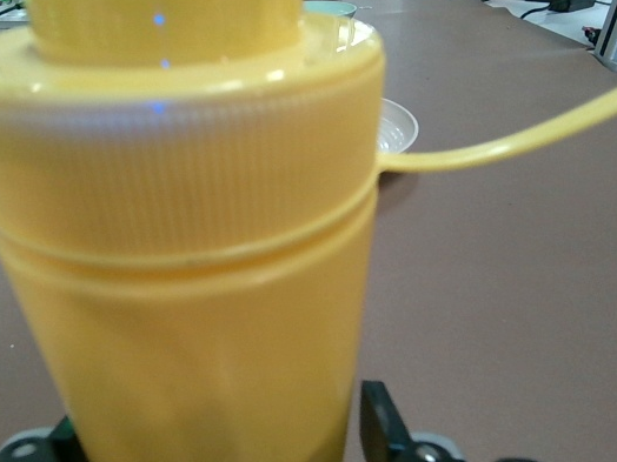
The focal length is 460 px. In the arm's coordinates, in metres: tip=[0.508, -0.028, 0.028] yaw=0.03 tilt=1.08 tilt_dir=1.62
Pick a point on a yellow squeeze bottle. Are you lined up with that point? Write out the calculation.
Yellow squeeze bottle: at (171, 138)
Going straight down, the gripper lands at: (252, 446)
Error right in the image ~ 0.000 m
Error up in the image ~ -0.035 m (as if seen from straight overhead; perspective puts the point's pixel above the landing spot)
Image right, in the arm's axes = (cos(yaw), sin(yaw)) = (cos(0.03), sin(0.03)) = (1.000, 0.030)
Image up, in the arm's axes = (-sin(yaw), cos(yaw)) = (-0.030, 1.000)
Move = error right * image right + error up * image up = 0.000 * (1.000, 0.030) + (-0.035) * (-0.030, 1.000) = (0.001, -0.035) m
New position = tip + move = (0.508, -0.028) + (0.001, -0.035) = (0.509, -0.063) m
Length of the move = sqrt(0.001**2 + (-0.035)**2) = 0.035 m
Lined up (within 0.02 m)? 0.035 >= 0.02, so no
